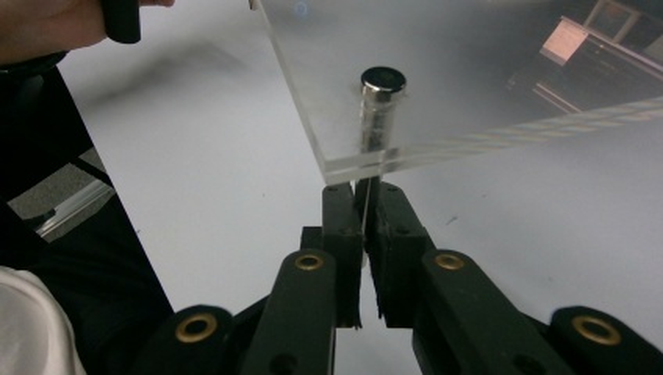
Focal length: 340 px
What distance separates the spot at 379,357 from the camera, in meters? 0.126
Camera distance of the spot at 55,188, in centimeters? 130.3
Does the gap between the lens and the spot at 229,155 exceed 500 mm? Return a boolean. False
